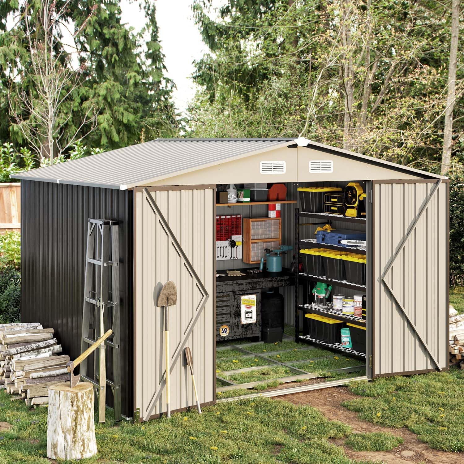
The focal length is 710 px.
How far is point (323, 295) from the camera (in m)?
10.52
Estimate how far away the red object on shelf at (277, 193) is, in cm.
1108.6
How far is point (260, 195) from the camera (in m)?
10.93
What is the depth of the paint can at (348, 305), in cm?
969.5
